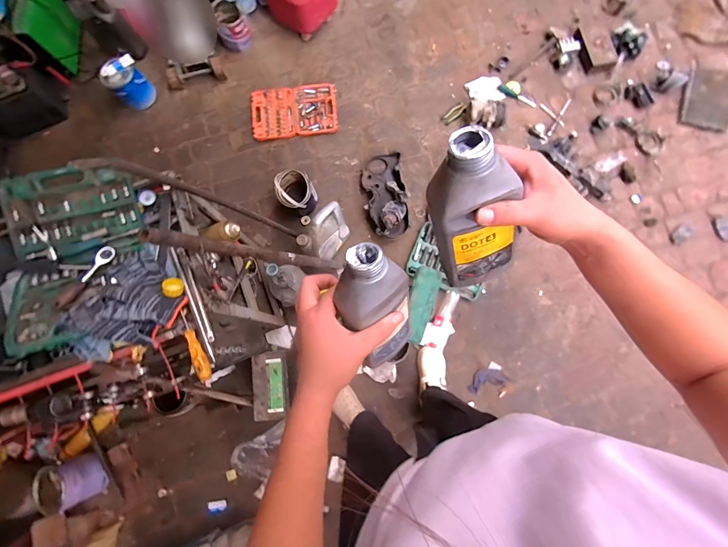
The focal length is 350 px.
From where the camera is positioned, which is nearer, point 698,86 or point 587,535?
point 587,535

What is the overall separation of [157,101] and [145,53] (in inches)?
8.32

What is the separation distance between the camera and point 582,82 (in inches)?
60.74

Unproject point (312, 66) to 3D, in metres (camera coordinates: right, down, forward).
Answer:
(-0.234, -0.935, 1.573)

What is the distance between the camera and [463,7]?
1584 mm

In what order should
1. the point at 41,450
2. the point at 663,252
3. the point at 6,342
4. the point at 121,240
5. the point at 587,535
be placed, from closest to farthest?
the point at 587,535 → the point at 6,342 → the point at 121,240 → the point at 41,450 → the point at 663,252

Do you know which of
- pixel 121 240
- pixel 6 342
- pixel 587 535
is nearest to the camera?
pixel 587 535

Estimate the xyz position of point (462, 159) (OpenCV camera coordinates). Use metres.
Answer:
(0.076, -0.089, 0.271)

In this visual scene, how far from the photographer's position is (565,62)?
1.54m

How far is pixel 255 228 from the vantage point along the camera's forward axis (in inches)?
59.69

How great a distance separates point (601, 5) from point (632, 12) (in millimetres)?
132

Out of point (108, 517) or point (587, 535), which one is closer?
point (587, 535)

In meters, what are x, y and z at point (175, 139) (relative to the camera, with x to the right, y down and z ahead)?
(-0.842, -0.596, 1.549)

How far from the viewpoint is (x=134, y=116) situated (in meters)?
1.55

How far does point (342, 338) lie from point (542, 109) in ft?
5.36

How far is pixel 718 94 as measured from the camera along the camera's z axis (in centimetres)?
149.2

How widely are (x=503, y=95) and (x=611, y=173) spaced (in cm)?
56.9

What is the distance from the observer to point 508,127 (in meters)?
1.52

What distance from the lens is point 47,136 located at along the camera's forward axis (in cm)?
147.1

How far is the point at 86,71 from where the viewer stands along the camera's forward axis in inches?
61.71

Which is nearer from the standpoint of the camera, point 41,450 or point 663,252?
point 41,450

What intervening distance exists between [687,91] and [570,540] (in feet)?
6.72

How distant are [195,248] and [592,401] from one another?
1.51m
